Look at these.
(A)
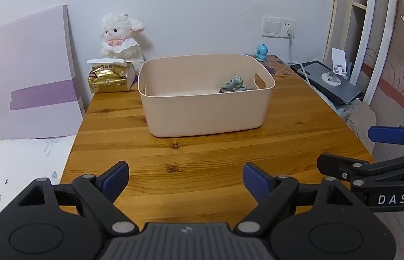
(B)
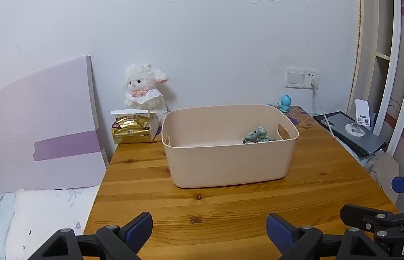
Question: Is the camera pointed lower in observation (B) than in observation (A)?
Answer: No

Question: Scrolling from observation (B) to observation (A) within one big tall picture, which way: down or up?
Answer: Down

